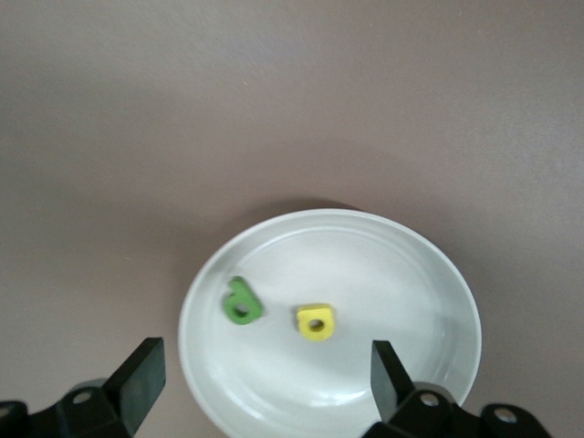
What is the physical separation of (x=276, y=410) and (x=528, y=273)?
20.6 centimetres

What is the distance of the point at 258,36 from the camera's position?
0.210 m

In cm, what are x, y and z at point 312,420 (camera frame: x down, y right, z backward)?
(15.4, 1.4, -27.0)

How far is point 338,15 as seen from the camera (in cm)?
20.4

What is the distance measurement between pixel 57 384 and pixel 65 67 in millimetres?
246

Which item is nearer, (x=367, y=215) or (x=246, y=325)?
(x=367, y=215)

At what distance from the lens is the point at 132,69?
0.219m

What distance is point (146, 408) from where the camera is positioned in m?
0.131

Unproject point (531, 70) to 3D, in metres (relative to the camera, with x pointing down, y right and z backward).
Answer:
(-0.088, 0.139, -0.205)

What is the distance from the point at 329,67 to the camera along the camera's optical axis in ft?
0.695

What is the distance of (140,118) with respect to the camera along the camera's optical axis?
0.744 feet

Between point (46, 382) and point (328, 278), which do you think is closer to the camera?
point (328, 278)

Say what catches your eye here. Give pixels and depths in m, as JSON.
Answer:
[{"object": "beige plate", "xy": [401, 265], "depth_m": 0.231}]

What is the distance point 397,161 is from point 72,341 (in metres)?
0.279

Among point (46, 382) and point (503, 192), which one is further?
point (46, 382)

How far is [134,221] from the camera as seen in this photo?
0.806 feet

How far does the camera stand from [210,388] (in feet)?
0.847

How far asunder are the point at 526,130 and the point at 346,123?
11.0 cm
